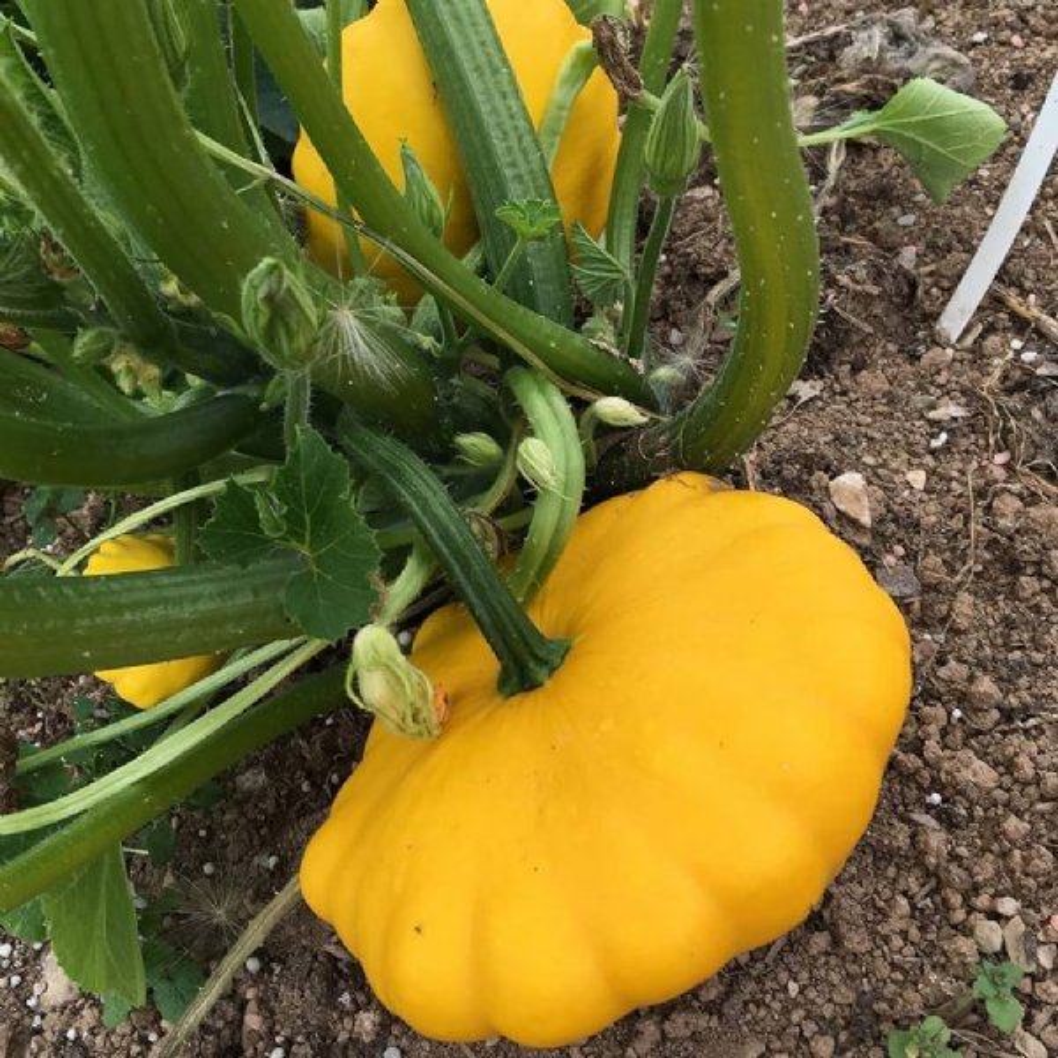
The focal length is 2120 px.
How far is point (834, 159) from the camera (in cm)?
81.1
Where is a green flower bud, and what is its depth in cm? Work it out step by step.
Position in the image: (672, 140)
Endpoints: (665, 196), (681, 71)
Size in pixels = sqrt((681 - 665)**2 + (196 - 71)**2) = 126 px
Physical size ~ 3.8 cm
Depth = focal length * physical size / size in pixels = 2120 * 3.8 / 126 = 63.9 cm
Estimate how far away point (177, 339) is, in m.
0.620
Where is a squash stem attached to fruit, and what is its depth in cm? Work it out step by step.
Position in the image: (459, 559)
Endpoints: (346, 415), (543, 683)
Size in pixels = sqrt((543 - 346)**2 + (683 - 415)**2) = 333 px
Physical size ~ 9.8 cm
Depth = focal length * physical size / size in pixels = 2120 * 9.8 / 333 = 62.4 cm
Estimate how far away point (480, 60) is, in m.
0.691
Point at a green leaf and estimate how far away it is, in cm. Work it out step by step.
Position in the image: (307, 535)
Endpoints: (274, 480), (353, 626)
Size in pixels = sqrt((353 - 274)**2 + (626 - 480)**2) = 166 px
Physical size ~ 4.4 cm
Depth = focal length * physical size / size in pixels = 2120 * 4.4 / 166 = 56.2 cm
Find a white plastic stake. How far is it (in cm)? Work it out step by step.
Position in the image: (1005, 219)
Endpoints: (949, 339), (1055, 74)
Size in pixels = sqrt((1055 - 949)**2 + (339 - 74)**2) = 285 px
Physical size ~ 9.8 cm
Depth = focal length * physical size / size in pixels = 2120 * 9.8 / 285 = 72.9 cm
